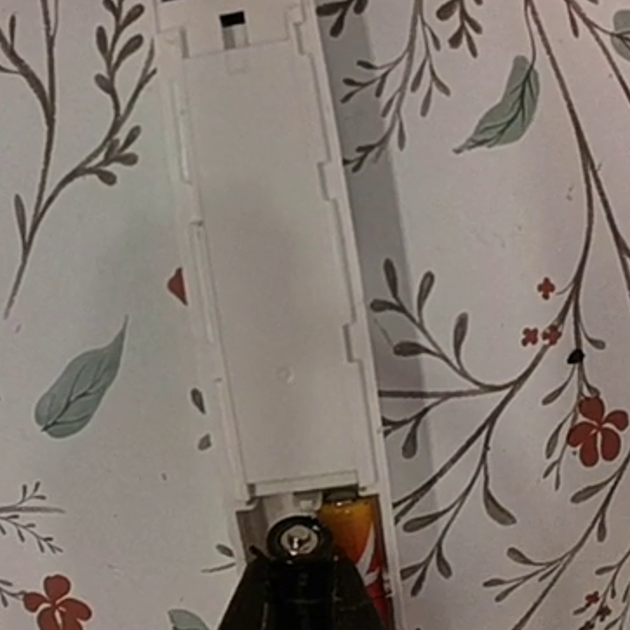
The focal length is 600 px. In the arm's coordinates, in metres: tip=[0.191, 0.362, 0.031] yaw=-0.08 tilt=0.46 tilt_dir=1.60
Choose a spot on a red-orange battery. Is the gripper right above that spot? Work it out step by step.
Red-orange battery: pixel (354, 536)
Going straight down, the gripper lands at: (299, 580)
Offset right in the image ≈ 0.009 m
Offset up in the image ≈ 0.008 m
Image right, in the arm's axes = (cos(yaw), sin(yaw)) = (cos(-0.08), sin(-0.08)) = (0.997, -0.080)
Image up, in the arm's axes = (-sin(yaw), cos(yaw)) = (0.080, 0.997)
Move = offset right * image right + offset up * image up = 0.009 * (0.997, -0.080) + 0.008 * (0.080, 0.997) = (0.010, 0.007) m
Goal = tip + move = (0.191, 0.362) + (0.010, 0.007) = (0.201, 0.369) m
Length of the move = sqrt(0.010^2 + 0.007^2) = 0.012 m
Lined up (within 0.02 m)? 0.012 < 0.02, so yes
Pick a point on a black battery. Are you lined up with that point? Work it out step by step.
Black battery: pixel (296, 536)
Going straight down, the gripper lands at: (299, 580)
Offset right in the image ≈ 0.000 m
Offset up in the image ≈ 0.010 m
Image right, in the arm's axes = (cos(yaw), sin(yaw)) = (cos(-0.08), sin(-0.08)) = (0.997, -0.080)
Image up, in the arm's axes = (-sin(yaw), cos(yaw)) = (0.080, 0.997)
Move = offset right * image right + offset up * image up = 0.000 * (0.997, -0.080) + 0.010 * (0.080, 0.997) = (0.001, 0.010) m
Goal = tip + move = (0.191, 0.362) + (0.001, 0.010) = (0.192, 0.372) m
Length of the move = sqrt(0.001^2 + 0.010^2) = 0.010 m
Lined up (within 0.02 m)? 0.010 < 0.02, so yes
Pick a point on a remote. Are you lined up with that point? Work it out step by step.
Remote: pixel (275, 246)
Going straight down, the gripper lands at: (299, 580)
Offset right in the image ≈ -0.003 m
Offset up in the image ≈ 0.057 m
Image right, in the arm's axes = (cos(yaw), sin(yaw)) = (cos(-0.08), sin(-0.08)) = (0.997, -0.080)
Image up, in the arm's axes = (-sin(yaw), cos(yaw)) = (0.080, 0.997)
Move = offset right * image right + offset up * image up = -0.003 * (0.997, -0.080) + 0.057 * (0.080, 0.997) = (0.002, 0.057) m
Goal = tip + move = (0.191, 0.362) + (0.002, 0.057) = (0.193, 0.419) m
Length of the move = sqrt(0.002^2 + 0.057^2) = 0.057 m
Lined up (within 0.02 m)? 0.057 >= 0.02, so no
